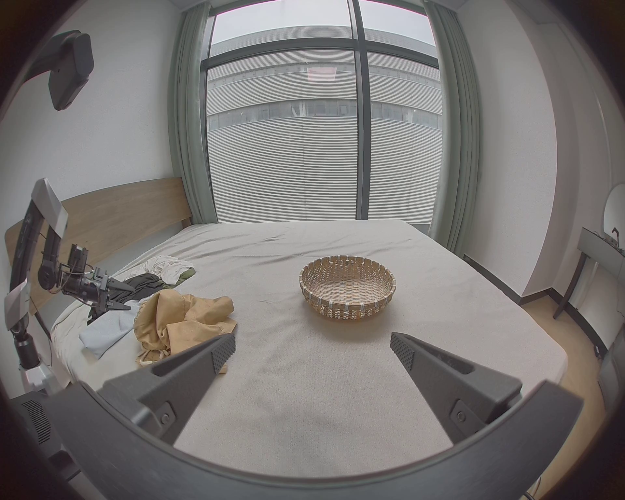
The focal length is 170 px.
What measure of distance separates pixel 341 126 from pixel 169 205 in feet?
5.231

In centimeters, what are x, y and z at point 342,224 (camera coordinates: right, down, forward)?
(23.0, -19.5, 125.6)

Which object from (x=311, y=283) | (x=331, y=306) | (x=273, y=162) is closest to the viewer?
(x=331, y=306)

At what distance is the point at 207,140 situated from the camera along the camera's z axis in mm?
1258

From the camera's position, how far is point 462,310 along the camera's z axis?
1.274ft

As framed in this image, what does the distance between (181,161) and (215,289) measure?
54.50 inches

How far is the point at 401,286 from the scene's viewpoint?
0.526 m

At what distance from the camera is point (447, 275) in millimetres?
562

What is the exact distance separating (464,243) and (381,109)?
138.6 centimetres

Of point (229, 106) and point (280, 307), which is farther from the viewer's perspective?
point (229, 106)

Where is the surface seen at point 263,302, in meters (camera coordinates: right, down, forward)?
(-0.151, 0.160, 0.497)

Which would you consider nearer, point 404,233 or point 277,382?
point 277,382

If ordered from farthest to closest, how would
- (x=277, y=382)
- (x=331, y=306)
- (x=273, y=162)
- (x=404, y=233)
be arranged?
(x=273, y=162)
(x=404, y=233)
(x=331, y=306)
(x=277, y=382)

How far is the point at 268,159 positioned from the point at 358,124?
0.819m

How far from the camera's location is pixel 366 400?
0.229 meters

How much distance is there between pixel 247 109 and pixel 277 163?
58.3cm

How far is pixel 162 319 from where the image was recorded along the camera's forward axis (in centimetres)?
31.0

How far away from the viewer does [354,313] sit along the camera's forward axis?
0.378 metres

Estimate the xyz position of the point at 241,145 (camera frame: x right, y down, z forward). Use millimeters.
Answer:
(-622, -927, 1282)

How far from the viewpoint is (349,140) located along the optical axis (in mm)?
1269

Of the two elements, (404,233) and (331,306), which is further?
(404,233)

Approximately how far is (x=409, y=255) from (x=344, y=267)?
15.25 inches

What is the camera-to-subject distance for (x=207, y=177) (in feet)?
4.255
